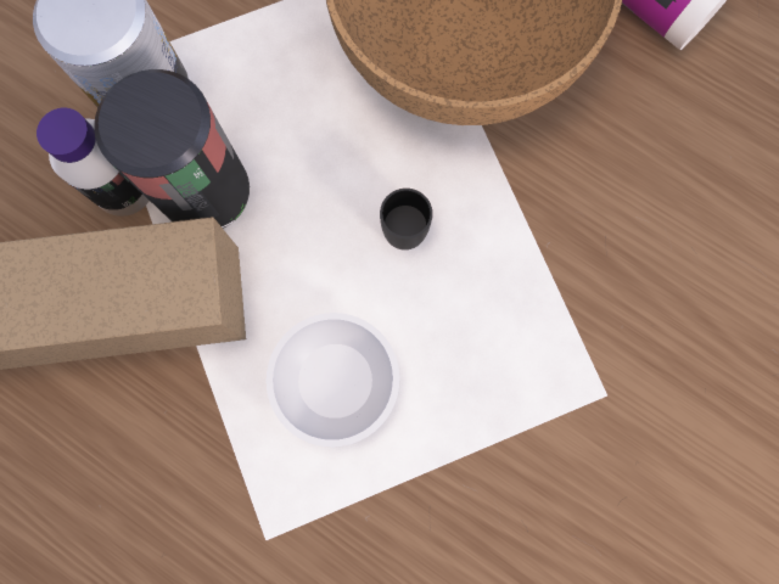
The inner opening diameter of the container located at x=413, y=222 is 0.03 m.
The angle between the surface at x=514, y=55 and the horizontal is 31°.
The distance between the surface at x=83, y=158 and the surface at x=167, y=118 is 0.07 m.
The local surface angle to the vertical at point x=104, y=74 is 0°.
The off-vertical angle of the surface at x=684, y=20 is 27°.
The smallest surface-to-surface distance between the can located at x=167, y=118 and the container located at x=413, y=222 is 0.10 m.
